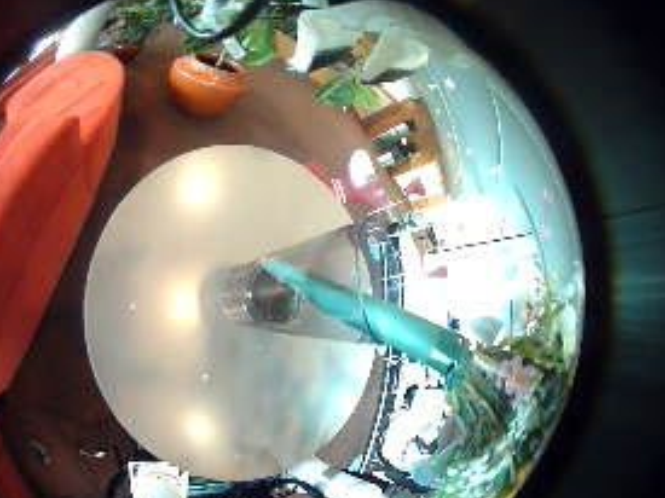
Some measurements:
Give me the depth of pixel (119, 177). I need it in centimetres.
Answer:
53.3cm.
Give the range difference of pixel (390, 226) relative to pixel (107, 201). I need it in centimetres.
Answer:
354.7cm.
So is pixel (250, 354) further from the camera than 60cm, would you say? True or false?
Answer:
False.
